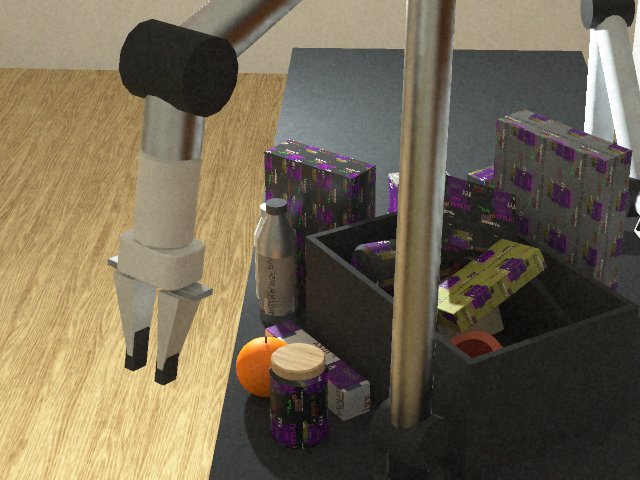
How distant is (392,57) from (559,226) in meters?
1.20

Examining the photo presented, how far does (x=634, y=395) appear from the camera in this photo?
1.82 meters

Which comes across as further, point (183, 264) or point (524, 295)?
point (524, 295)

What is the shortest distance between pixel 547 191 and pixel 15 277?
245.0 centimetres

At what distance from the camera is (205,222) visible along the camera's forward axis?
4313 millimetres

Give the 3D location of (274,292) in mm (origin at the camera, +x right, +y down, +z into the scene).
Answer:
(-66, 76, 1960)

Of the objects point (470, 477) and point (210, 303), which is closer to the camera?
point (470, 477)

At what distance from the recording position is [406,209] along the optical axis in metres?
1.44

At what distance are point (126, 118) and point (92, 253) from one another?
1082 mm

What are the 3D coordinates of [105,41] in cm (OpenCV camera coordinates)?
(-87.0, -80.5, 549.9)

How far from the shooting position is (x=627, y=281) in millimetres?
2095

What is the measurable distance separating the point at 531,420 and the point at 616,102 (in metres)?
0.60

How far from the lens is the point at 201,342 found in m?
3.67

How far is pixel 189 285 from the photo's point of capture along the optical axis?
113.5cm

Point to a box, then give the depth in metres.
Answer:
[486, 283], 1.736 metres

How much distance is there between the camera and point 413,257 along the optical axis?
1.46m

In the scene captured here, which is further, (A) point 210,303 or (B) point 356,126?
(A) point 210,303

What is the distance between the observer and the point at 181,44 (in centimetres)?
105.0
